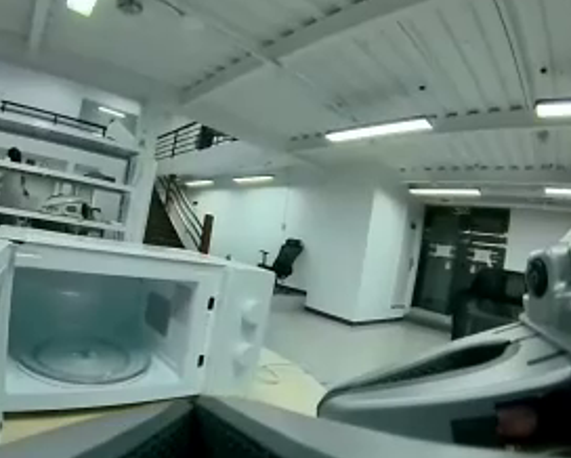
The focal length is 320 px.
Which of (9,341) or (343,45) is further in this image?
(343,45)

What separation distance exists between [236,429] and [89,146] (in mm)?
3567

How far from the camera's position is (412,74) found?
9.961 feet

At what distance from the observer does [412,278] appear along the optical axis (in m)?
6.052

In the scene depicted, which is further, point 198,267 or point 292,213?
point 292,213

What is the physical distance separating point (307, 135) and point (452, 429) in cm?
511.3

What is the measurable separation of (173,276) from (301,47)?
104.97 inches

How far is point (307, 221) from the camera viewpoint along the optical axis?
5.868m

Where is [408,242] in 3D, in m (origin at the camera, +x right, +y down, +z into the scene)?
(2.222, 0.233, 5.862)

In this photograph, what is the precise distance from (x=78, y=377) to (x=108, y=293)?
259 millimetres

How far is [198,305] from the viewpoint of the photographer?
50.7cm

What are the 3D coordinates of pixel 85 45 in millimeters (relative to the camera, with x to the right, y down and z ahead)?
(-1985, -2016, 2646)

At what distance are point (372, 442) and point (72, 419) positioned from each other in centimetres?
47.8

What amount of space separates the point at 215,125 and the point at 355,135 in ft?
6.098

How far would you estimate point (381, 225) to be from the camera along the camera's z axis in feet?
17.670

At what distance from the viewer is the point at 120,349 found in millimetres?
543

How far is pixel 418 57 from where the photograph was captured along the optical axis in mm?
2747

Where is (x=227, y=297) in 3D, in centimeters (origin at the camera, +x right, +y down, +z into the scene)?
(-9.4, 11.6, 52.5)

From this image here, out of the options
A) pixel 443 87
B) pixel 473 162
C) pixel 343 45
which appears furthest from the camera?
pixel 473 162

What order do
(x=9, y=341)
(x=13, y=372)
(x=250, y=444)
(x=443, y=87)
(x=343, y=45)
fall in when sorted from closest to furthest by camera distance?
(x=250, y=444), (x=13, y=372), (x=9, y=341), (x=343, y=45), (x=443, y=87)

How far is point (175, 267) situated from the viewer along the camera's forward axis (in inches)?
18.39

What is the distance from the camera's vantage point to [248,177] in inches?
227.20

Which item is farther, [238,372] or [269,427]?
[238,372]
